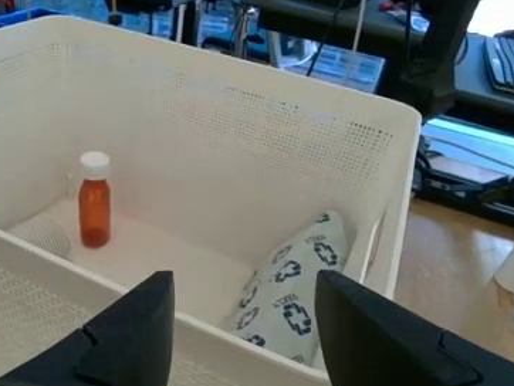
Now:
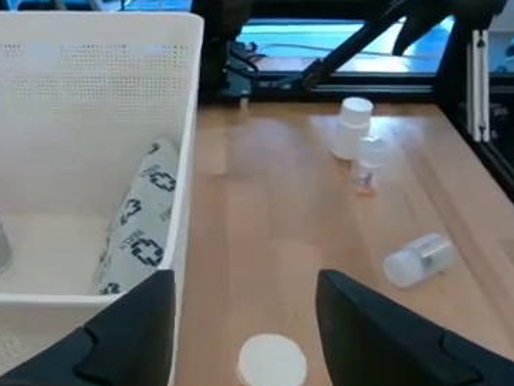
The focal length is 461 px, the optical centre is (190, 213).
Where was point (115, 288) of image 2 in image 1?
[261, 343]
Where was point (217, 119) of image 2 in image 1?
hidden
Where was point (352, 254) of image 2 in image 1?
out of view
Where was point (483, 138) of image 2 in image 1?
out of view
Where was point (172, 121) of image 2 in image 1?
[349, 198]
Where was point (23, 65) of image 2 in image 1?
[230, 107]
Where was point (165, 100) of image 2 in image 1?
[351, 176]
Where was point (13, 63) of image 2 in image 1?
[222, 102]
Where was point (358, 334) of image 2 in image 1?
on the gripper
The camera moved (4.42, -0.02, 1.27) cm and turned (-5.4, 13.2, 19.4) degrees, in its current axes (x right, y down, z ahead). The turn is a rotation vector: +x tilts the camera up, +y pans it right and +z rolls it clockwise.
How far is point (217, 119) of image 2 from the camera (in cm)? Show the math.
Match in image 1: hidden, so can't triangulate
Estimated depth ≈ 68.9 cm
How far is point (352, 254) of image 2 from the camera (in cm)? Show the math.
Match in image 1: out of view, so can't triangulate
Estimated depth ≈ 47.8 cm
